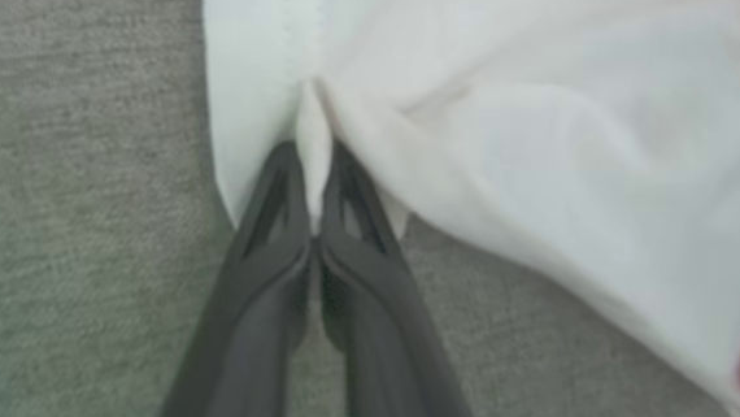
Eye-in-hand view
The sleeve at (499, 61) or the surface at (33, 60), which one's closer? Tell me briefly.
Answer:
Looks like the surface at (33, 60).
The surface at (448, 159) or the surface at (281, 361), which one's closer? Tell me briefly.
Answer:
Looks like the surface at (281, 361).
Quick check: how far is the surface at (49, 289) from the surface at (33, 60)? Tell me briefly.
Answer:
About 3.3cm, straight-line.
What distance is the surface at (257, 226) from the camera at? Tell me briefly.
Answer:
Close to 8.5cm.
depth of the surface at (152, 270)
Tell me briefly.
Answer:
9.6cm, roughly.
